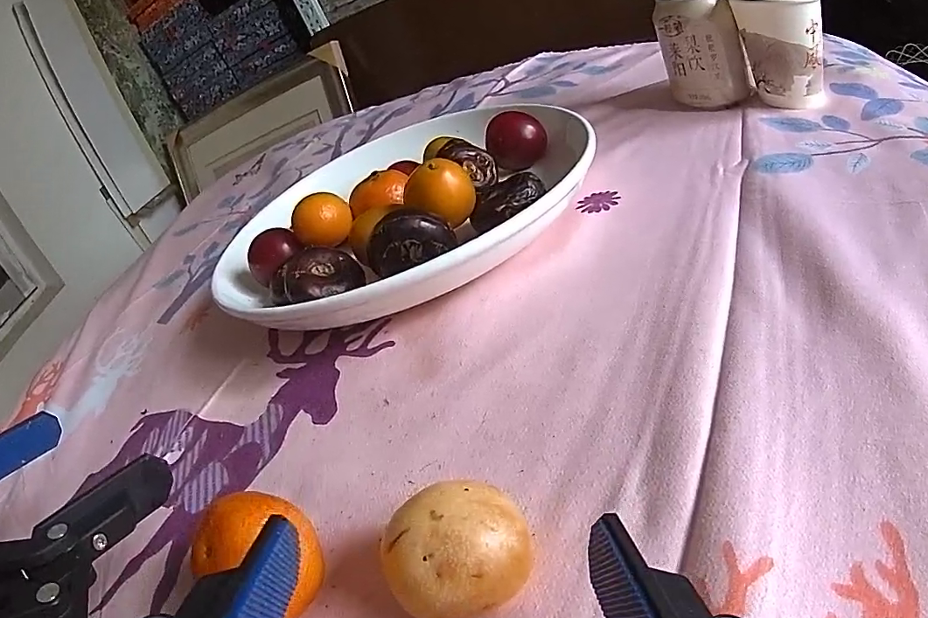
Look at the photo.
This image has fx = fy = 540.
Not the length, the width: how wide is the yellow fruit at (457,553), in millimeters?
Approximately 41 mm.

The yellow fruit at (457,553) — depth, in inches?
5.2 in, roughly.

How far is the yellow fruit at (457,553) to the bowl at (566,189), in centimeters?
They're about 18.0 cm apart.

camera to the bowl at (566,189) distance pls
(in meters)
0.238 m.

